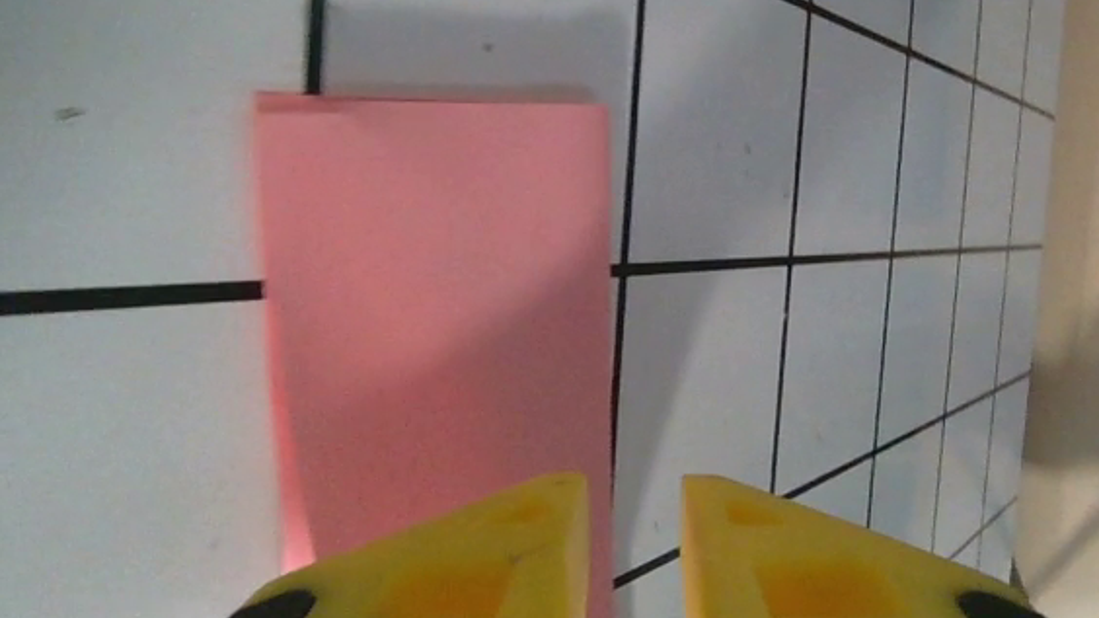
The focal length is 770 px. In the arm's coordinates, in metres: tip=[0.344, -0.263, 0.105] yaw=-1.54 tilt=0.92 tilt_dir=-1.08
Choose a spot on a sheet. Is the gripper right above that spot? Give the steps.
Sheet: at (431, 324)
Where the gripper would land: (270, 367)
Gap right in the picture ≈ 0.038 m
Gap up in the picture ≈ 0.002 m
Picture right, in the arm's axes = (cos(yaw), sin(yaw)) = (cos(-1.54), sin(-1.54)) = (0.031, -1.000)
Picture up, in the arm's axes = (-sin(yaw), cos(yaw)) = (1.000, 0.031)
Move = gap right × picture right + gap up × picture up = 0.038 × (0.031, -1.000) + 0.002 × (1.000, 0.031) = (0.003, -0.038) m
Target = tip + move = (0.344, -0.263) + (0.003, -0.038) = (0.347, -0.301) m
Distance to move = √(0.003² + (-0.038)²) = 0.038 m
Lined up (within 0.02 m)? 0.038 ≥ 0.02, so no
